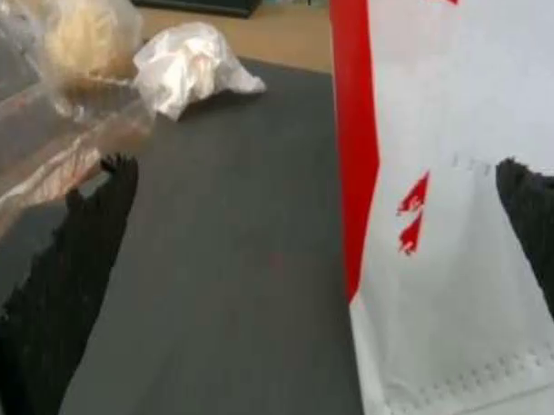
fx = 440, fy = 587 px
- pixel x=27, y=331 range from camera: 76 mm
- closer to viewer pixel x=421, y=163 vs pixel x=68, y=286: Pixel x=68, y=286
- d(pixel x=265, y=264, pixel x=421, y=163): 133 mm
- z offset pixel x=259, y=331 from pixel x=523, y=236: 115 mm
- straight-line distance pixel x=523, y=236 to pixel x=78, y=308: 106 mm
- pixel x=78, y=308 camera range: 92 mm
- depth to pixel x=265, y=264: 262 mm
